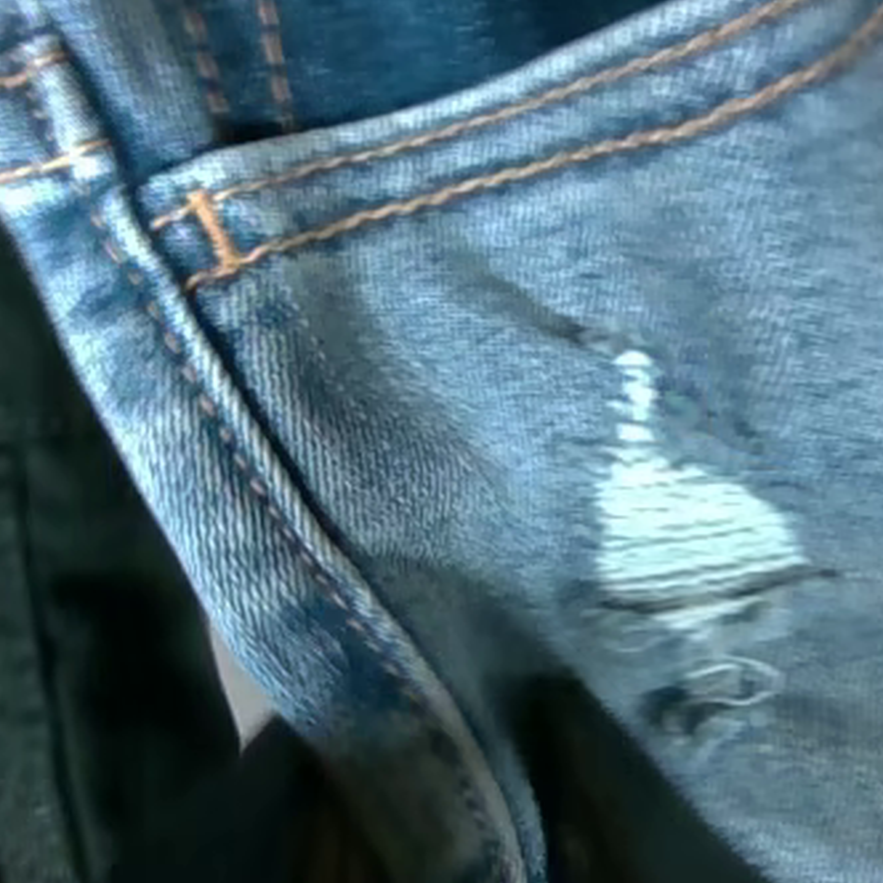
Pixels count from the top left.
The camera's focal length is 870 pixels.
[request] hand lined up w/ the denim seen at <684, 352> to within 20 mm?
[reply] no
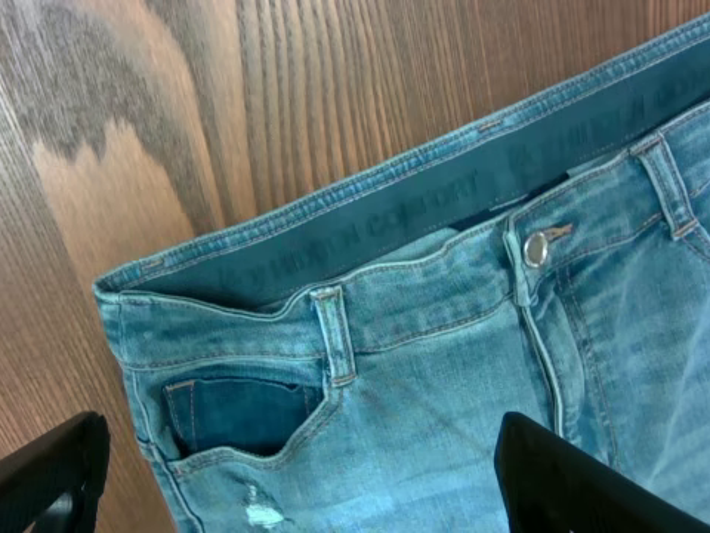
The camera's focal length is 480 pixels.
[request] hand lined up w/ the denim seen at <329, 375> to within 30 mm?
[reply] no
